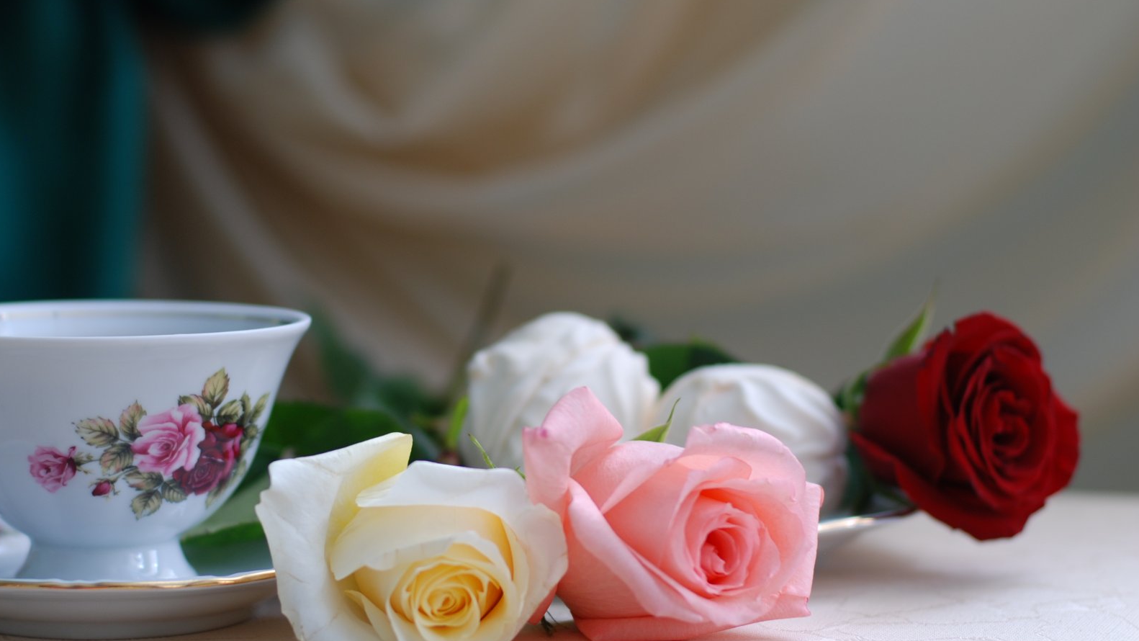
[INFO] depth order the pink rose at (673, 523) vs pixel (923, 390) - farther: Pixel (923, 390)
[INFO] camera depth of the cup foot: 48.9 centimeters
[INFO] line length the pink rose at (673, 523) to the white teacup at (93, 421): 14.3 centimeters
[INFO] line length the white saucer at (54, 606) to pixel (590, 424): 13.4 centimeters
[INFO] the white teacup depth (from camera): 47.0 centimeters
[INFO] the white saucer depth estimate: 45.7 centimeters
[INFO] camera range to the cream yellow rose at (406, 553): 43.4 centimeters
